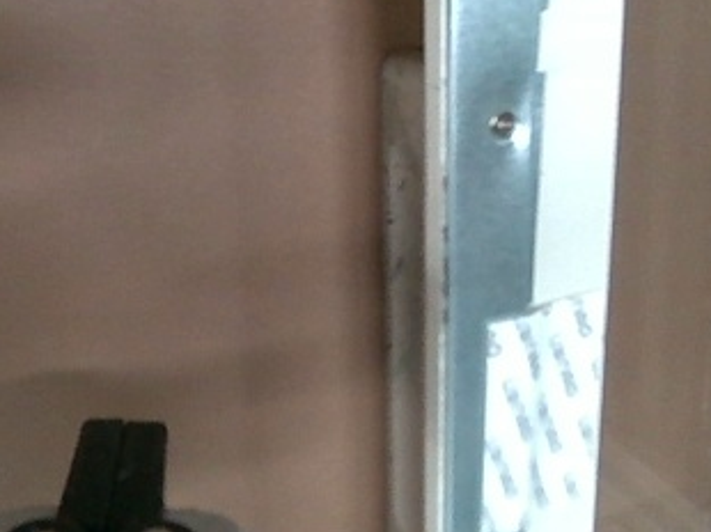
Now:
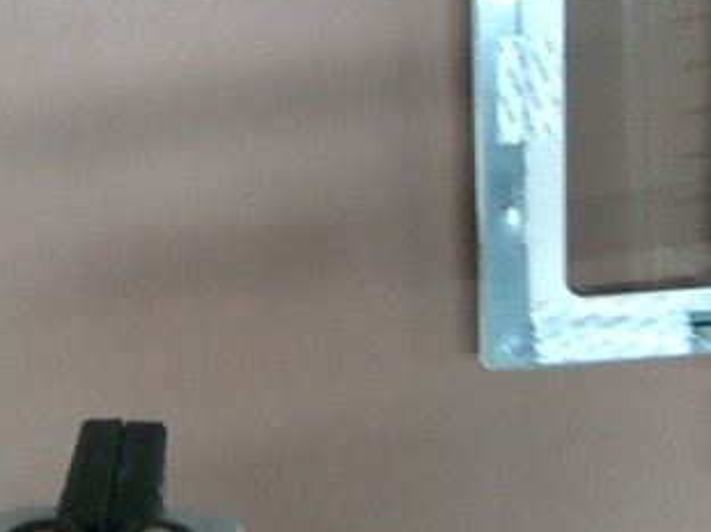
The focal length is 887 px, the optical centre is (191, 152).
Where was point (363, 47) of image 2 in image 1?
[170, 322]
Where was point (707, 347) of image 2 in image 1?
out of view
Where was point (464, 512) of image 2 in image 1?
out of view
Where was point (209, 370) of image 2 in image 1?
out of view
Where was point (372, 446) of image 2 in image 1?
out of view
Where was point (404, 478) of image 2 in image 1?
out of view
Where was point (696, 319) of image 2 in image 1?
out of view
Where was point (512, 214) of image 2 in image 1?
out of view
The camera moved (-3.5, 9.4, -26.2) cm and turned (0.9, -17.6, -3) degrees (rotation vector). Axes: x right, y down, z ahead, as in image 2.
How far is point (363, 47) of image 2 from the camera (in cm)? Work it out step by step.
Same point in image 1: (170, 322)
Lens distortion: small
Corrected for the turn = (170, 322) rotated by (-0.9, 17.6, 3) degrees = (440, 350)
Shift in y = 350 - 47 = 303 px
Pixels from centre = 350 - 152 = 198 px
Depth = (focal length * move down - pixels from centre * move ahead) / shift = (887 * 9.4 - 198 * (-26.2)) / 303 = (8337.8 - (-5187.6)) / 303 = 13525.4 / 303 = 44.6 cm
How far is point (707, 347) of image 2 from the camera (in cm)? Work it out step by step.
Same point in image 1: out of view, so can't triangulate
Depth by eye: about 43.4 cm
